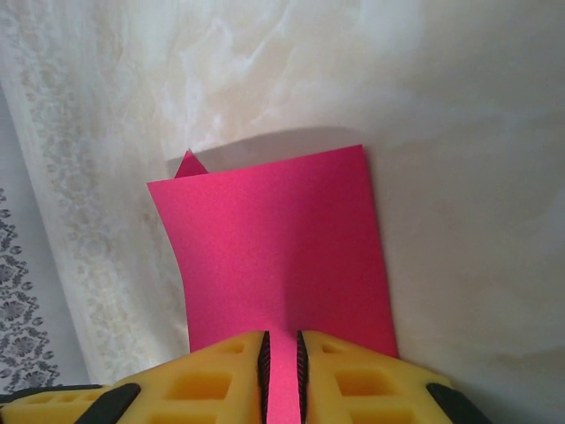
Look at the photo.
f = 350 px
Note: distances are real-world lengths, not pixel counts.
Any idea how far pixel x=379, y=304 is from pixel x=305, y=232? 2 cm
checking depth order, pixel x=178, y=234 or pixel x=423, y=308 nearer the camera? Pixel x=423, y=308
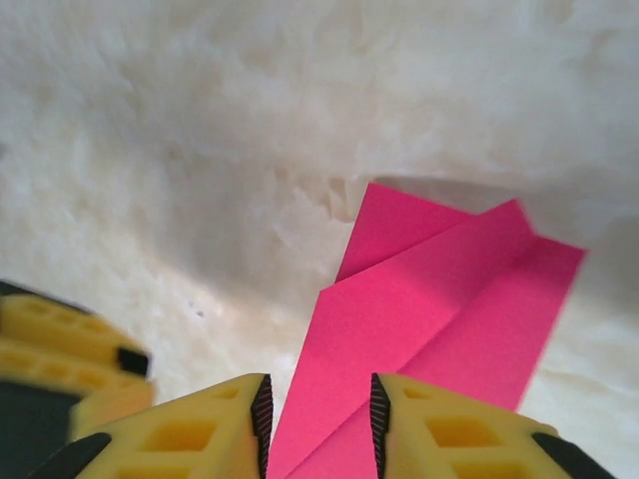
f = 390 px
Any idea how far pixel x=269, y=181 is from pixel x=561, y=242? 15 cm
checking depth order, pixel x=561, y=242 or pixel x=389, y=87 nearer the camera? Pixel x=561, y=242
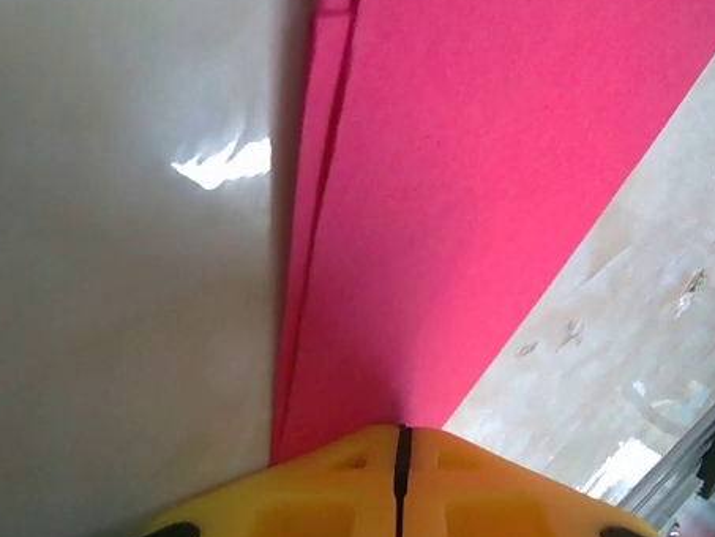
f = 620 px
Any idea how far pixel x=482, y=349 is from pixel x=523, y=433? 4 cm
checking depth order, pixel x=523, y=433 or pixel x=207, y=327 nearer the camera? Pixel x=207, y=327
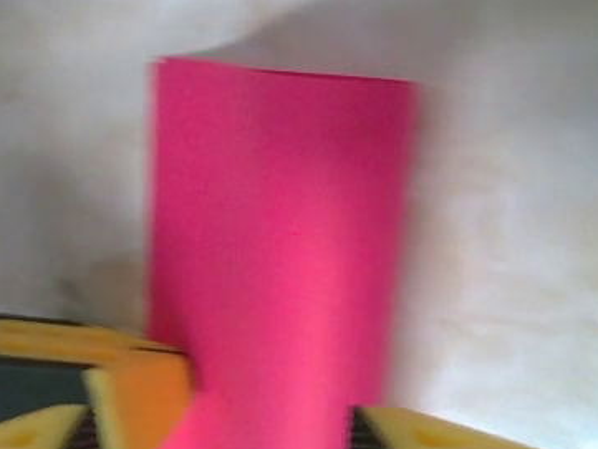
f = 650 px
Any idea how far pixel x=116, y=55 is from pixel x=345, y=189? 8 cm
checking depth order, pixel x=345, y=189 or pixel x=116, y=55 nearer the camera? Pixel x=345, y=189
